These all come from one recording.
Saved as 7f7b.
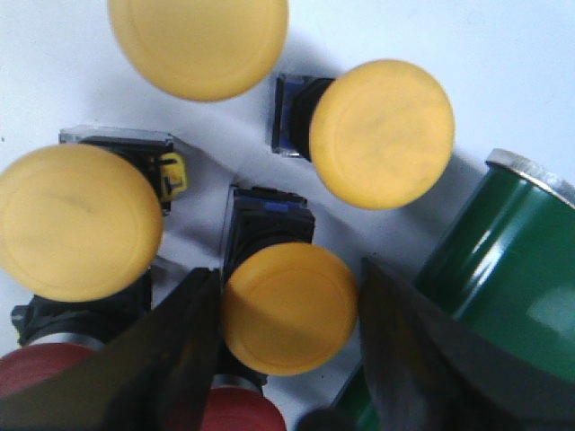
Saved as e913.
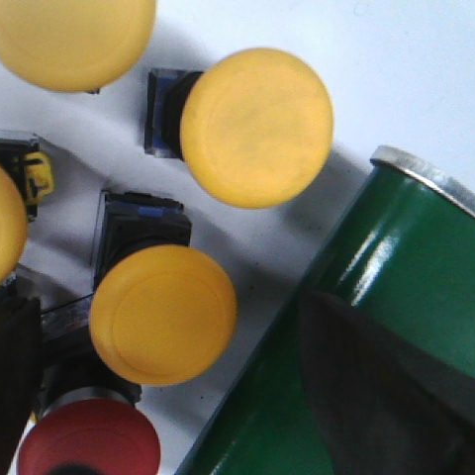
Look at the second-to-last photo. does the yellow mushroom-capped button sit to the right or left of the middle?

right

